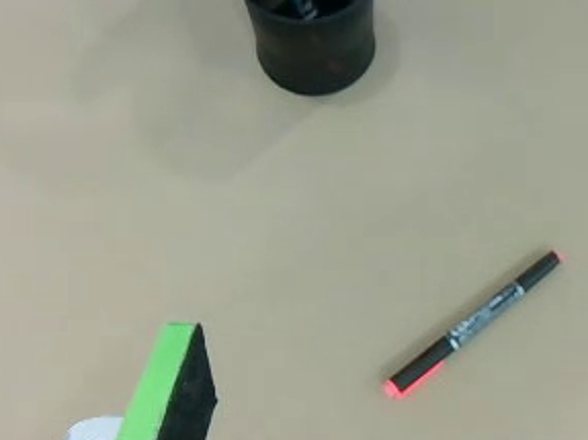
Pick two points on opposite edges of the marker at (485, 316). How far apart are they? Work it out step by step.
Real span ~ 13.6 cm
Endpoints: (388, 395), (562, 256)
Span in the image = sqrt((562 - 388)**2 + (395 - 256)**2) = 223 px
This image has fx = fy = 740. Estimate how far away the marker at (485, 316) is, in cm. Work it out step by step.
Depth = focal length * real span / span in the image = 740 * 13.6 / 223 = 45.1 cm
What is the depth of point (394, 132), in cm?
48.4
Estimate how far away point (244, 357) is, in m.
0.425
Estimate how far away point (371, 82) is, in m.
0.498
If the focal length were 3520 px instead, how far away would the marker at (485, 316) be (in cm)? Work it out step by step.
Depth = focal length * real span / span in the image = 3520 * 13.6 / 223 = 214.7 cm
